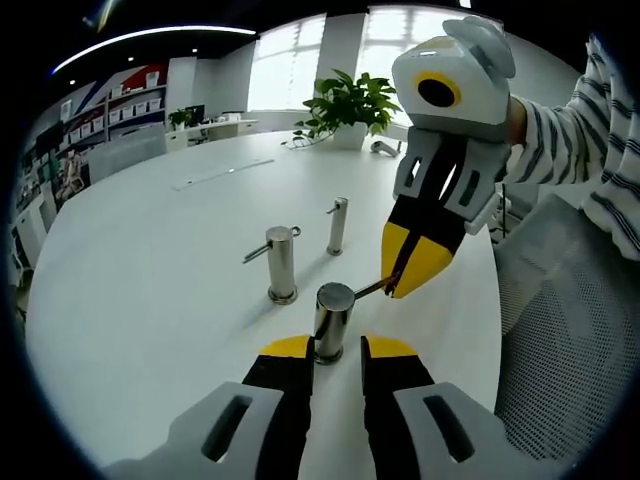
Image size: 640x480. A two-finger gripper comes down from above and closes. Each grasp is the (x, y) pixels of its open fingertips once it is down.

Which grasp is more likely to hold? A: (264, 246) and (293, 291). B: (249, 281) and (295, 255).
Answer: A

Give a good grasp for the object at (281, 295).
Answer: [[236, 280], [309, 256]]

